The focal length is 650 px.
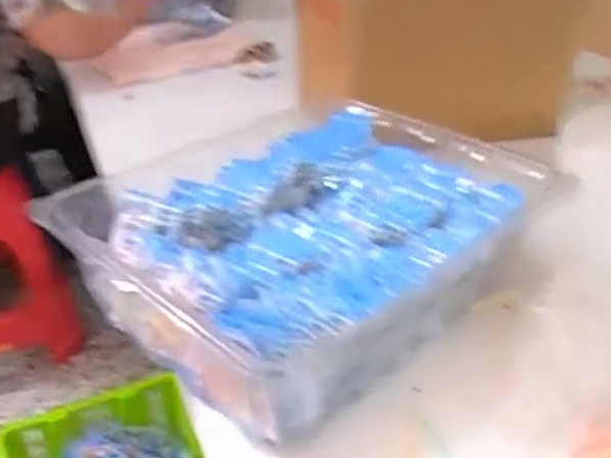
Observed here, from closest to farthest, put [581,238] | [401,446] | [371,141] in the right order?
[401,446], [581,238], [371,141]

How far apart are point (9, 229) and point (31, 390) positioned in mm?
433

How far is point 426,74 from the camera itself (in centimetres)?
121.9

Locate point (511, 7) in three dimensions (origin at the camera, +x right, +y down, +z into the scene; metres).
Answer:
(0.358, -0.385, 1.143)

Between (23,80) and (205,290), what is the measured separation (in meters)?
0.829

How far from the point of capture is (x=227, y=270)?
0.582 meters

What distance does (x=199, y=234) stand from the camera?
0.655 metres

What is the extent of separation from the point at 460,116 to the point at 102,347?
36.46 inches

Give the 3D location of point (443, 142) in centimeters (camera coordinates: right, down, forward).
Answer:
(16.3, -10.2, 77.4)

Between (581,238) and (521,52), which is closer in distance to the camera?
(581,238)

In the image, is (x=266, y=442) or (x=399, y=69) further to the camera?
(x=399, y=69)

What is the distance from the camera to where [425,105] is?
4.281 ft

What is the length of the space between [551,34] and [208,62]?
0.662 m

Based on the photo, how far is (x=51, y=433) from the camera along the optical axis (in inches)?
45.94

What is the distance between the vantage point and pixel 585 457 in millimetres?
533

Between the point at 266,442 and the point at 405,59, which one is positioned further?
the point at 405,59

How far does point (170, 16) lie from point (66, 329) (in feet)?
2.248

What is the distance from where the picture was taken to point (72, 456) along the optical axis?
1132 mm

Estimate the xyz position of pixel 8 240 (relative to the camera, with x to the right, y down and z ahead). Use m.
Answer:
(-0.553, 0.022, 1.205)

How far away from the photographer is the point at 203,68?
1267mm

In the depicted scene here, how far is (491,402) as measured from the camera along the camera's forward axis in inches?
22.58

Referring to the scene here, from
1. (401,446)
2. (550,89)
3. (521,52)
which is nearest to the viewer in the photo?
(401,446)

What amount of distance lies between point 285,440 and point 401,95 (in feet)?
2.811
